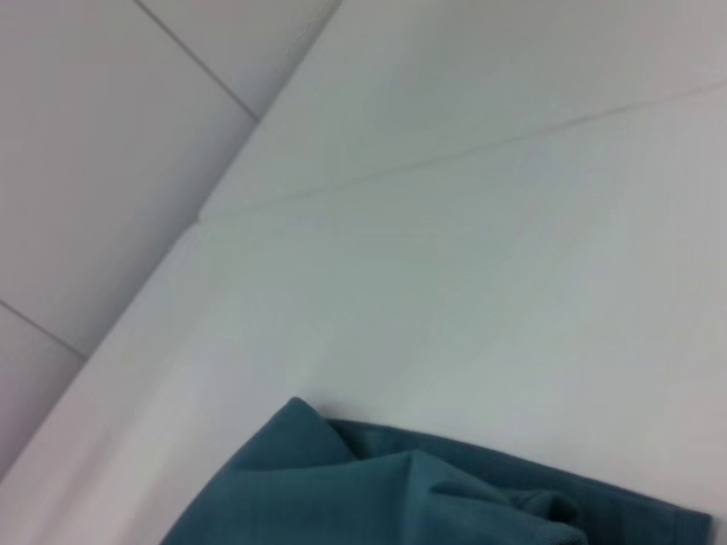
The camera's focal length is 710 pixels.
Which is at a greater distance from the camera, pixel <158, 304> or pixel <170, 406>? Tell me briefly.
Pixel <158, 304> is further.
From the camera's point of view, is pixel <101, 148> or pixel <604, 203> farther away? Tell me briefly.
Farther: pixel <101, 148>
Find the distance between pixel <616, 228> and the camera. Tell me briefly.
It's about 14.6 inches away.
